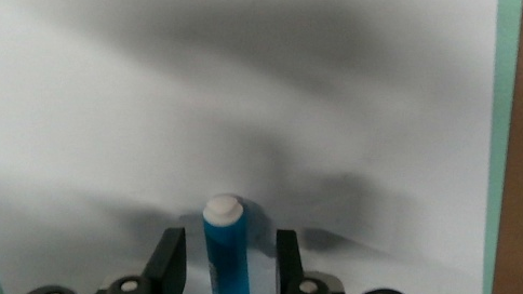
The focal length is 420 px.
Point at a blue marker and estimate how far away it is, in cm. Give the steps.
Pixel: (223, 214)
Endpoints: (211, 279), (248, 277)
Apparent size = √((248 - 211)² + (279 - 277)²) = 37 px
True size ≈ 1.4 cm
Distance from the camera = focal length × true size / apparent size = 420 × 1.4 / 37 = 15.9 cm
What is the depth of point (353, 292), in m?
0.175
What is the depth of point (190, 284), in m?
0.180
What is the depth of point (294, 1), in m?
0.139
